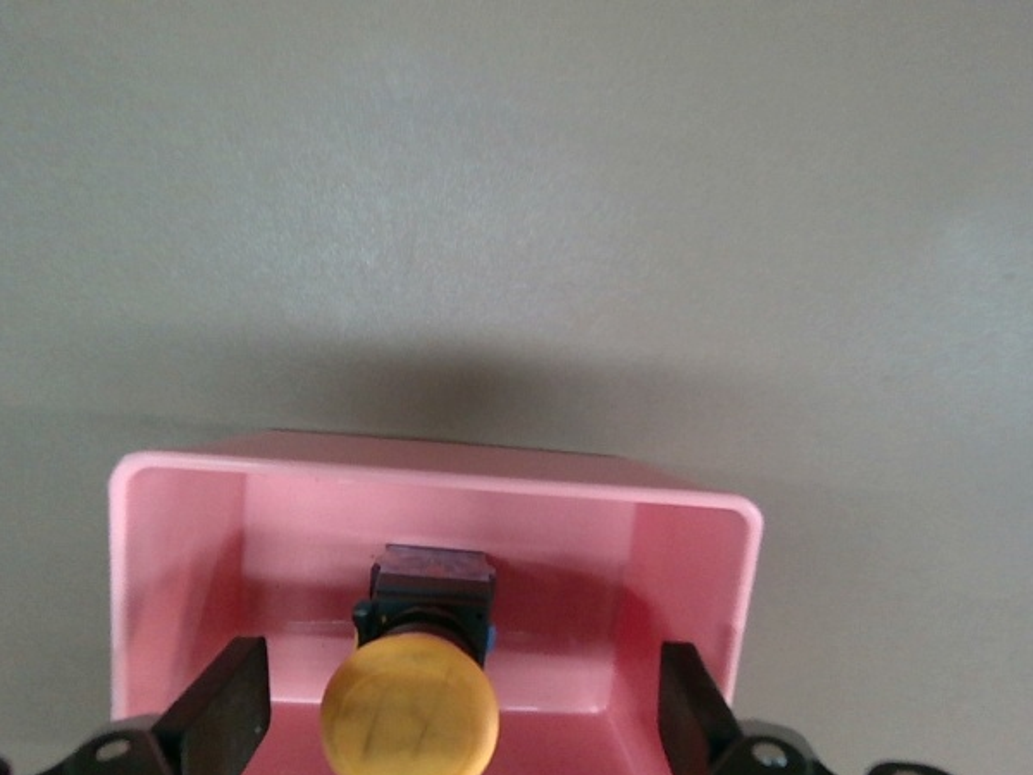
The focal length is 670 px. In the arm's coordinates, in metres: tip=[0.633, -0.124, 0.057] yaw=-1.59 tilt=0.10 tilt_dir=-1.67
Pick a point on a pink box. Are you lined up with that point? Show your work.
Pink box: pixel (185, 519)
Spot straight below the gripper: (470, 658)
Gap right in the image ≈ -0.071 m
Gap up in the image ≈ 0.034 m
Image right, in the arm's axes = (cos(yaw), sin(yaw)) = (cos(-1.59), sin(-1.59)) = (-0.019, -1.000)
Image up, in the arm's axes = (-sin(yaw), cos(yaw)) = (1.000, -0.019)
Move = gap right × image right + gap up × image up = -0.071 × (-0.019, -1.000) + 0.034 × (1.000, -0.019) = (0.035, 0.070) m
Target = tip + move = (0.633, -0.124) + (0.035, 0.070) = (0.668, -0.054) m
Distance to move = √(0.035² + 0.070²) = 0.078 m
Lined up (within 0.02 m)? 0.078 ≥ 0.02, so no
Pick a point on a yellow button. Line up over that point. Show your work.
Yellow button: pixel (410, 720)
Spot straight below the gripper: (470, 658)
Gap right in the image ≈ -0.014 m
Gap up in the image ≈ -0.002 m
Image right, in the arm's axes = (cos(yaw), sin(yaw)) = (cos(-1.59), sin(-1.59)) = (-0.019, -1.000)
Image up, in the arm's axes = (-sin(yaw), cos(yaw)) = (1.000, -0.019)
Move = gap right × image right + gap up × image up = -0.014 × (-0.019, -1.000) + (-0.002) × (1.000, -0.019) = (-0.002, 0.014) m
Target = tip + move = (0.633, -0.124) + (-0.002, 0.014) = (0.631, -0.110) m
Distance to move = √((-0.002)² + 0.014²) = 0.014 m
Already lined up (within 0.02 m)? 0.014 < 0.02, so yes
